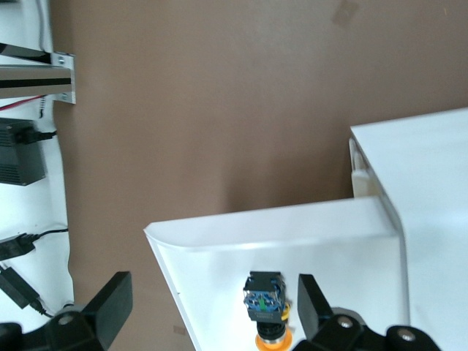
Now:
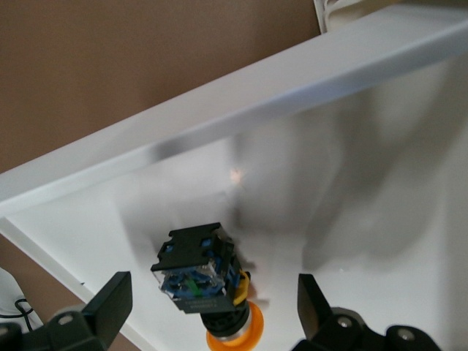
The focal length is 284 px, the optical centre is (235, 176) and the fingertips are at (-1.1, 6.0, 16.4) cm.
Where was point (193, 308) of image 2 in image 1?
[258, 317]
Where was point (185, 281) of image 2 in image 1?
[258, 299]
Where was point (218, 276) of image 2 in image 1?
[278, 299]
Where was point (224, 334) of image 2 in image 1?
[269, 338]
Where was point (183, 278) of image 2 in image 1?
[258, 297]
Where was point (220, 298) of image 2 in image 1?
[275, 313]
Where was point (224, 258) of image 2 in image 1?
[281, 291]
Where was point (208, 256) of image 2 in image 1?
[274, 288]
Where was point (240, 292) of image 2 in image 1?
[285, 314]
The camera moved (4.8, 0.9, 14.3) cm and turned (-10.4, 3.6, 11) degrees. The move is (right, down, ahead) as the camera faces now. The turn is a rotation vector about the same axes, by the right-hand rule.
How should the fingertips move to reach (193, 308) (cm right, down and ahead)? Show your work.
In image 1: (258, 317)
Lens distortion: small
With the camera's turn undone = (258, 317) rotated by (10.4, -3.6, -11) degrees = (259, 252)
Shift in x = 259 − 193 = 66 px
Pixels from centre = 259 − 235 = 24 px
Depth = (focal length × move right − pixels from centre × move ahead) ÷ shift = (284 × 4.8 − 24 × 14.3) ÷ 66 = (1363.2 − 343.2) ÷ 66 = 1020 ÷ 66 = 15.5 cm
Right of the camera = (x − centre x) × depth ÷ focal length = (193 − 235) × 15.5 ÷ 284 = -2.3 cm
Down from the camera = (y − centre y) × depth ÷ focal length = (308 − 176) × 15.5 ÷ 284 = 7.2 cm
From the fingertips = (right, down, depth) − fingertips = (-2.3, 7.2, 15.5) − (-1.1, 6.0, 16.4) = (-1.2, 1.2, -0.9) cm
If I closed now, would that point be between the fingertips? maybe
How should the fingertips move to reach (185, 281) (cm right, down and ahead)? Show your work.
In image 1: (258, 299)
Lens distortion: small
With the camera's turn undone = (258, 299) rotated by (10.4, -3.6, -11) degrees = (256, 237)
Shift in x = 256 − 185 = 71 px
Pixels from centre = 256 − 235 = 21 px
Depth = (focal length × move right − pixels from centre × move ahead) ÷ shift = (284 × 4.8 − 21 × 14.3) ÷ 71 = (1363.2 − 300.3) ÷ 71 = 1062.9 ÷ 71 = 15.0 cm
Right of the camera = (x − centre x) × depth ÷ focal length = (185 − 235) × 15.0 ÷ 284 = -2.6 cm
Down from the camera = (y − centre y) × depth ÷ focal length = (281 − 176) × 15.0 ÷ 284 = 5.5 cm
From the fingertips = (right, down, depth) − fingertips = (-2.6, 5.5, 15.0) − (-1.1, 6.0, 16.4) = (-1.5, -0.5, -1.4) cm
If I closed now, would that point be between the fingertips? yes
